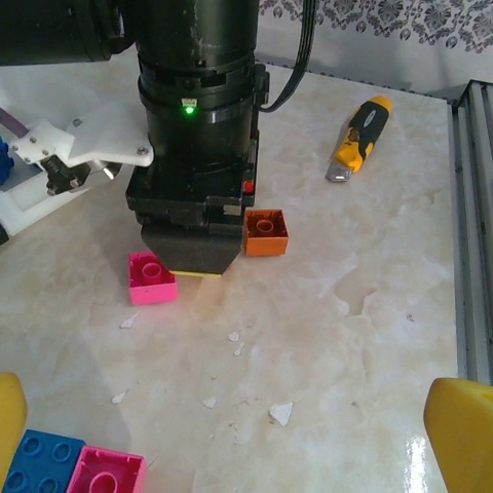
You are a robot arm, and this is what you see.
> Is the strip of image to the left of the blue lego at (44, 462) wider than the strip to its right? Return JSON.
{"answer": "no"}
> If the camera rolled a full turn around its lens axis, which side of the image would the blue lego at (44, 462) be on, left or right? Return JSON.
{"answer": "left"}
